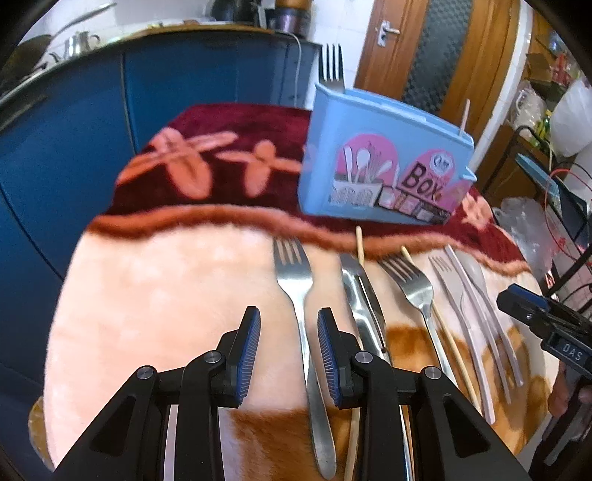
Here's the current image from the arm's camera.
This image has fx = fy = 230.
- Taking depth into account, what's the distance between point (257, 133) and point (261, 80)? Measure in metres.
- 0.79 metres
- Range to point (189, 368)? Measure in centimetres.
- 7 centimetres
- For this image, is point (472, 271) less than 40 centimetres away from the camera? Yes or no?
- yes
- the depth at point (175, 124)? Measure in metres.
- 0.30 metres
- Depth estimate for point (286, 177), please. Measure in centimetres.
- 24 centimetres
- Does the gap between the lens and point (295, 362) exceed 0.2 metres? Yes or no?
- no
